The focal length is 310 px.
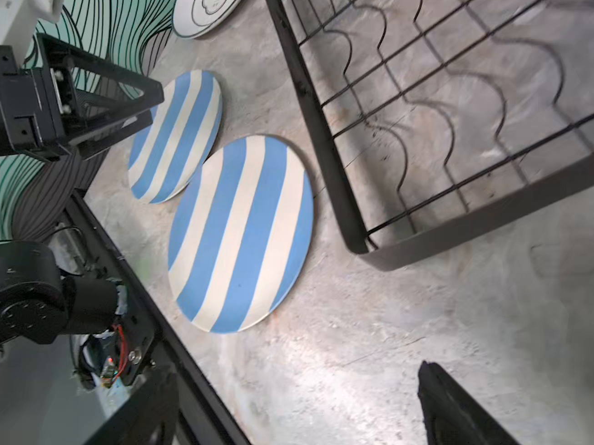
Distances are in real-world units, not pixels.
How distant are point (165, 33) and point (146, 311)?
511mm

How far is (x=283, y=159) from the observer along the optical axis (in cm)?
32.1

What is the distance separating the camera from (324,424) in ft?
0.79

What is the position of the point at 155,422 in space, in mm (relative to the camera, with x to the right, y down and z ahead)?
(-37, 49, 82)

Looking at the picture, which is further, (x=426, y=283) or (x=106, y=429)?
(x=426, y=283)

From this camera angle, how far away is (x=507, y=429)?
18.5 centimetres

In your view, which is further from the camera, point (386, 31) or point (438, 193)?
point (386, 31)

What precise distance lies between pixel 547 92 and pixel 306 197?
0.19 metres

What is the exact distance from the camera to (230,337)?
31.1 cm

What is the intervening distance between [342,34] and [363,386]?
318 mm

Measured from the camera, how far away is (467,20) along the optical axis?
249mm

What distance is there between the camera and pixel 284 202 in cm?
31.3

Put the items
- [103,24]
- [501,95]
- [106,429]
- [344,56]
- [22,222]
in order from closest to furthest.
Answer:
[106,429] < [501,95] < [344,56] < [103,24] < [22,222]

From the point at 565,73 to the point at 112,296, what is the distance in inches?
19.14

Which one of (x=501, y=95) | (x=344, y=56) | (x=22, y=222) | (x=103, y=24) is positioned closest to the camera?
(x=501, y=95)

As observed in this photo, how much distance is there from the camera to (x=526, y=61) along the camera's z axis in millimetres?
220

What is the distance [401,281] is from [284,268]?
107mm

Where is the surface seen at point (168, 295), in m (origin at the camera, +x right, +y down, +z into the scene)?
(-0.156, 0.083, 0.376)

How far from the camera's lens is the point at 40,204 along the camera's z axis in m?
0.57

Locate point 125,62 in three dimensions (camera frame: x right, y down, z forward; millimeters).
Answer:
(-329, -287, 569)

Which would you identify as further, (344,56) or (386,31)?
(344,56)

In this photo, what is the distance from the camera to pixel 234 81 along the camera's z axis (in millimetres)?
413

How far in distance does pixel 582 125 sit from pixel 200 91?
43.1 centimetres
